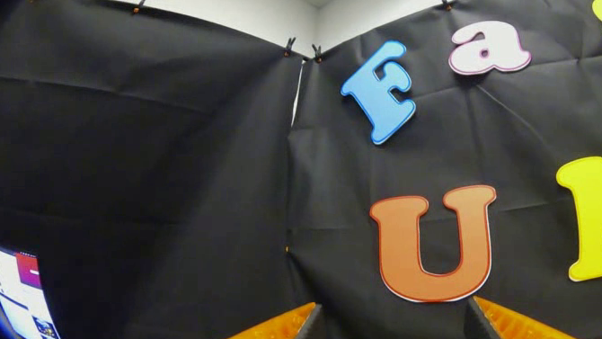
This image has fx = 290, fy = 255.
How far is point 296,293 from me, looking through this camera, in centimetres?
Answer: Close to 73.8cm.
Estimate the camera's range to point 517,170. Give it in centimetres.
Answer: It's roughly 45.3cm from the lens.
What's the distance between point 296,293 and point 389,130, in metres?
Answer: My estimate is 0.567m.
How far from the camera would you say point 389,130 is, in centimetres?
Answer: Roughly 70.9cm.
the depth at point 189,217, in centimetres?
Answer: It's roughly 71.4cm from the lens.
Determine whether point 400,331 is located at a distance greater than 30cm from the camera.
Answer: yes
